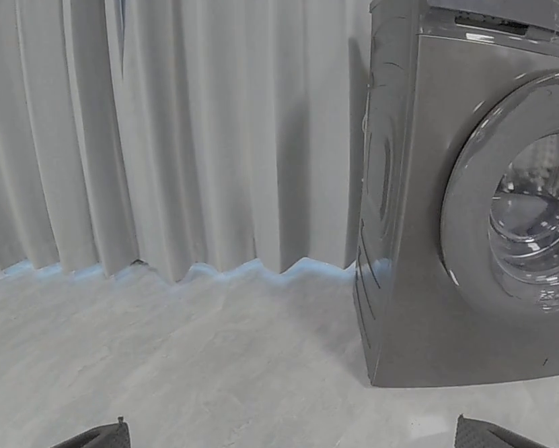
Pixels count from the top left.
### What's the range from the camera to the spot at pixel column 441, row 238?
54cm

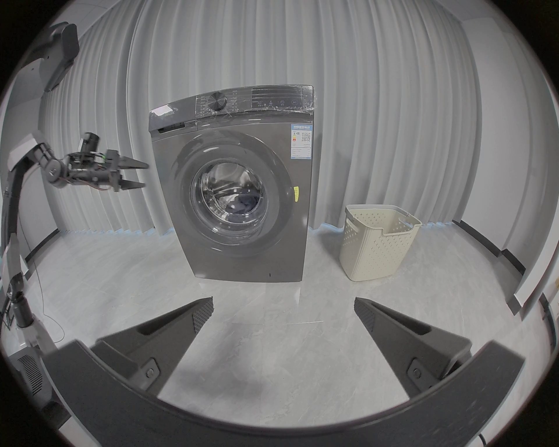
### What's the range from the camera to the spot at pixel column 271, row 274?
73cm

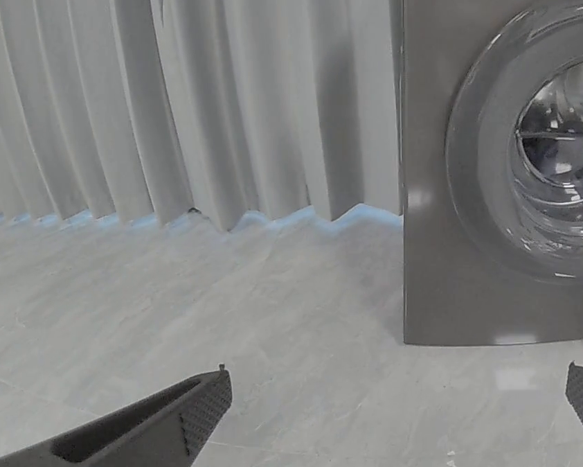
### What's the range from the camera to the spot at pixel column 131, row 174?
130cm

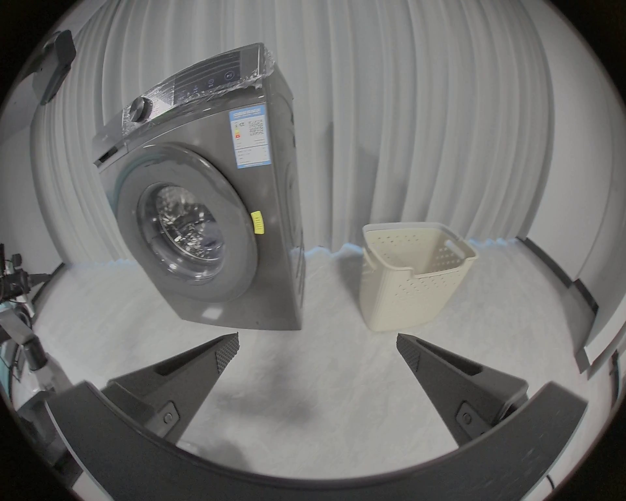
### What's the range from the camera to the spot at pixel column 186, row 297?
54cm

